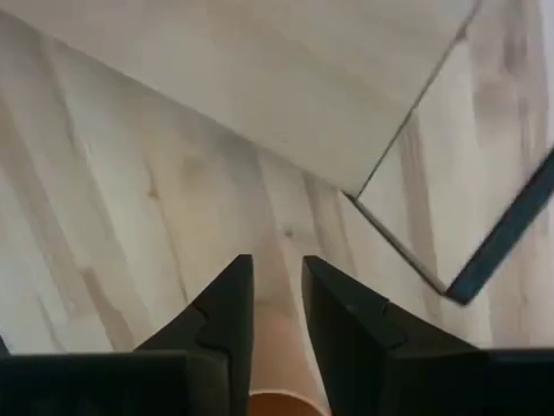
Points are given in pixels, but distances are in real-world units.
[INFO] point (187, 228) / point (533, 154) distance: 294 millimetres
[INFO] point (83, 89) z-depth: 274 millimetres
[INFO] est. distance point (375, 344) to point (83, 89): 288 millimetres
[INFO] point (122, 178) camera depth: 296 millimetres
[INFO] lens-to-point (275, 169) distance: 306 millimetres
